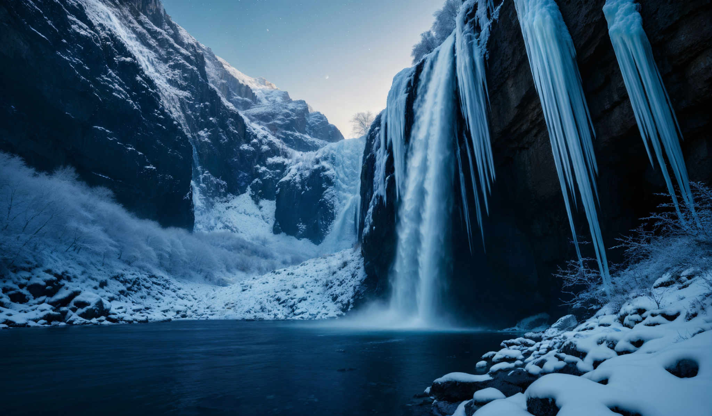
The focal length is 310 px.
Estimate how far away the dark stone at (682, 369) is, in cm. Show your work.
Opposite edges: (665, 368), (698, 368)
Real size ≈ 25.6 cm
Size in the image = 698 - 665 = 33 px
Depth = focal length · real size / size in the image = 310 · 25.6 / 33 = 240.5 cm
